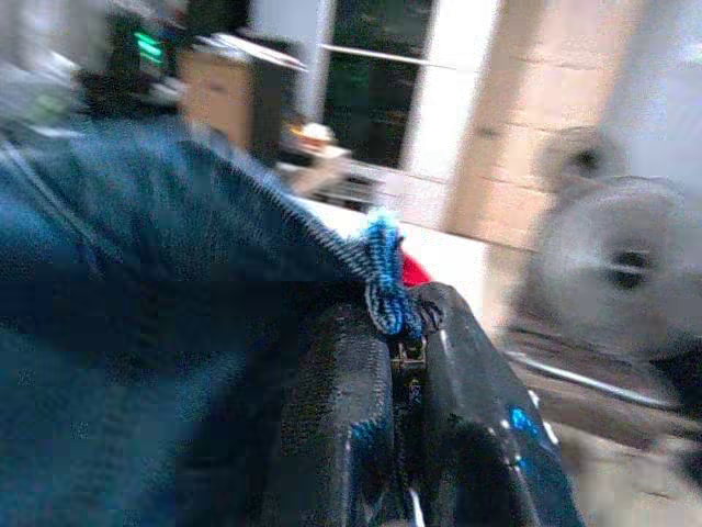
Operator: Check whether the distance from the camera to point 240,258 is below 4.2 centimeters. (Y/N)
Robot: N.
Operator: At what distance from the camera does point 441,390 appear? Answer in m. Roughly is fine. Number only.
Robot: 0.06
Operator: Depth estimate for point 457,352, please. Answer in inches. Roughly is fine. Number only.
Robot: 3
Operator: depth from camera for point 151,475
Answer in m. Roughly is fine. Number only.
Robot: 0.11
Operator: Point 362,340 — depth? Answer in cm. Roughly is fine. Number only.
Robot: 7
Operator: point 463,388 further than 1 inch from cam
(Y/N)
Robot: Y.
